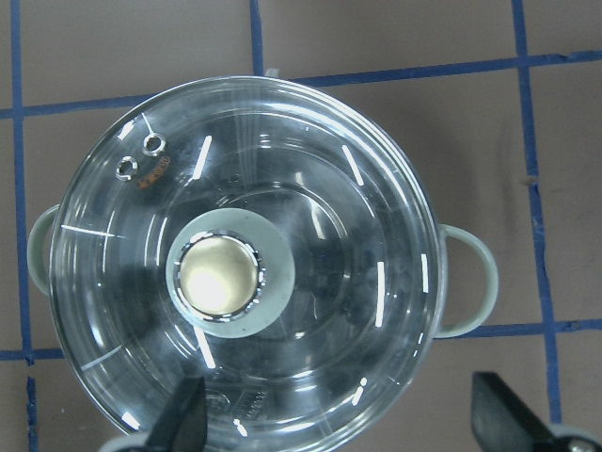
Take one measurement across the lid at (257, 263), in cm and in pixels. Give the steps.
Physical span ~ 24.0 cm
Endpoints: (51, 259), (439, 268)
Apparent span = sqrt((439 - 51)**2 + (268 - 259)**2) = 388 px
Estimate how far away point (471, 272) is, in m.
0.39
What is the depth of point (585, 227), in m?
0.38
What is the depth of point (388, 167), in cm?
27.1
